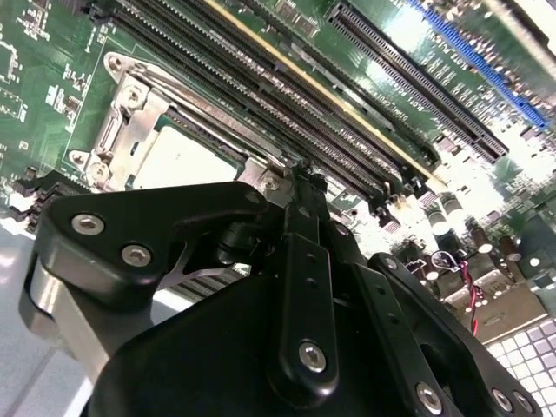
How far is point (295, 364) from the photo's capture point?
0.060m

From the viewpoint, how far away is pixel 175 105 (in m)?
0.144

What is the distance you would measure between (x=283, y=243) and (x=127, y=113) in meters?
0.098

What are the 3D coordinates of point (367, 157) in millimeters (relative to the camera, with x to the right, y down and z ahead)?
(40, -22, 152)

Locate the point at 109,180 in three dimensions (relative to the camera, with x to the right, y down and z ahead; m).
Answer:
(-0.083, -0.013, 0.169)

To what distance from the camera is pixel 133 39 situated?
134 mm

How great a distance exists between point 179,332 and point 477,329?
0.167 m

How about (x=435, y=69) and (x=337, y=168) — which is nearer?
(x=435, y=69)

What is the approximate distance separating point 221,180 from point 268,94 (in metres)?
0.045

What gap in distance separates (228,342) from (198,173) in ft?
0.344

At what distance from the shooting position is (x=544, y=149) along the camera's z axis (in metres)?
0.144

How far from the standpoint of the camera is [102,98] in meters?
0.150

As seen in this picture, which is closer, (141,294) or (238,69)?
(141,294)

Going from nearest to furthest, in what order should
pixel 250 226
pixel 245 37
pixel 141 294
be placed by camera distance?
pixel 141 294 < pixel 250 226 < pixel 245 37

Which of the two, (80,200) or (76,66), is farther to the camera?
(76,66)

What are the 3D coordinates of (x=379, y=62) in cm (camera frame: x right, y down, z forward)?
(3.6, -5.1, 12.1)

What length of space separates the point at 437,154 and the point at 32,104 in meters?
0.180

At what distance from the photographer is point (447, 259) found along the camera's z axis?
166 millimetres

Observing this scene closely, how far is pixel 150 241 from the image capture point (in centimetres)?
7.6

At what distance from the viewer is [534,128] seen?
0.454 feet

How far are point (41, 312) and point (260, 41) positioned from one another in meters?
0.110

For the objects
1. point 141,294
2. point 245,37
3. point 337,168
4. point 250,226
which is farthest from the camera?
point 337,168

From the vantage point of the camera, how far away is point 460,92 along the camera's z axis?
5.26 inches
